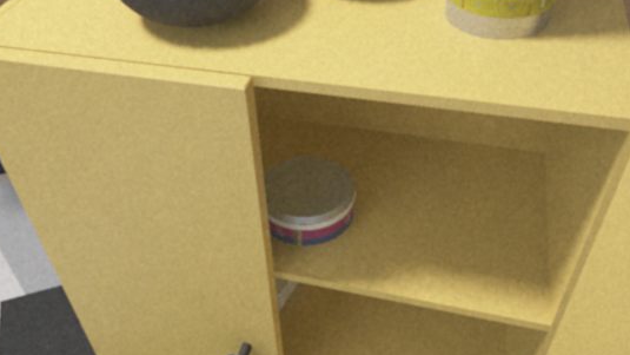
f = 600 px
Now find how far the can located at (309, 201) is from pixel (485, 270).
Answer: 15.3 cm
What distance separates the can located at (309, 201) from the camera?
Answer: 50.3 cm
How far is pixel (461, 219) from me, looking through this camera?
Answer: 53.1 cm
